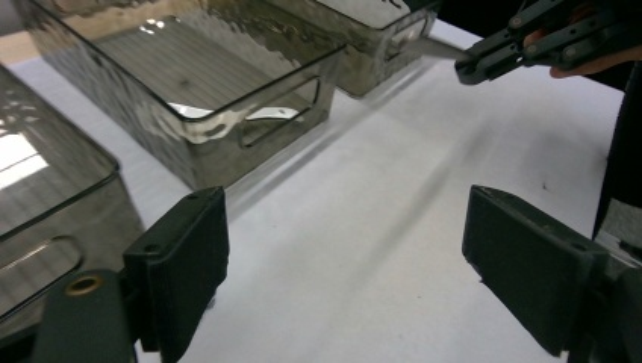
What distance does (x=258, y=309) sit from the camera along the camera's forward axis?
196mm

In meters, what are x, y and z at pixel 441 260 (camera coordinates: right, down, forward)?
(0.087, 0.057, 0.236)

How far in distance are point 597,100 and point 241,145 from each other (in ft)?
1.533

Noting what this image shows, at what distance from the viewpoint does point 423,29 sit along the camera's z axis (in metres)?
0.379

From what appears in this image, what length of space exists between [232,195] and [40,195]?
0.415 feet

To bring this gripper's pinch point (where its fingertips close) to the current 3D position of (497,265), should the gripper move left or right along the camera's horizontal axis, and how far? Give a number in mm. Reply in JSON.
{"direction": "right", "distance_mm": 36}

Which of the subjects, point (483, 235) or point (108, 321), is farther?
point (483, 235)

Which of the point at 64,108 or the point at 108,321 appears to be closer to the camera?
the point at 108,321

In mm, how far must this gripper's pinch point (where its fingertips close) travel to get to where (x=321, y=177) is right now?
157

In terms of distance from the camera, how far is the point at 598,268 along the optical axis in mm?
62

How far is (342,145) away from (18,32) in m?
0.355

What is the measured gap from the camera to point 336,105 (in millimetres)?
336

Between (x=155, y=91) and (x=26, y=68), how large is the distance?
121 mm

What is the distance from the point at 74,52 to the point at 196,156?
140mm

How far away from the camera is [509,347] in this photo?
203 millimetres

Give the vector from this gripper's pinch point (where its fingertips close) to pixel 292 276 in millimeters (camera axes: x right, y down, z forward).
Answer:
(-28, 54, 100)

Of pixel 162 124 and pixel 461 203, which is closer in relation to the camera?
pixel 162 124

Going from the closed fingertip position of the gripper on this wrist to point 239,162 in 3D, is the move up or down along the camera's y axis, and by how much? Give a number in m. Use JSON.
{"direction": "up", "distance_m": 0.022}

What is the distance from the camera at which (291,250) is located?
22.5 cm

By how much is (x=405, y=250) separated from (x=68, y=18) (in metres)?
0.385

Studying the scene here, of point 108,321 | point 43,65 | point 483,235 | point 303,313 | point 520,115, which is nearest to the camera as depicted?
point 108,321

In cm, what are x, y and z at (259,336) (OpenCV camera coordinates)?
(-3.5, 8.8, 18.7)

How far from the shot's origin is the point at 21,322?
0.504 ft

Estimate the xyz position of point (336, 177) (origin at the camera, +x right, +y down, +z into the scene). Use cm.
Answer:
(1.3, -0.3, 27.3)

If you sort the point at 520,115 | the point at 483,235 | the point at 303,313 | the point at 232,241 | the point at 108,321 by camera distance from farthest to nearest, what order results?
the point at 520,115, the point at 232,241, the point at 303,313, the point at 483,235, the point at 108,321

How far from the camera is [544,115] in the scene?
0.382 m

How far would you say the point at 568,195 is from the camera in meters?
0.298
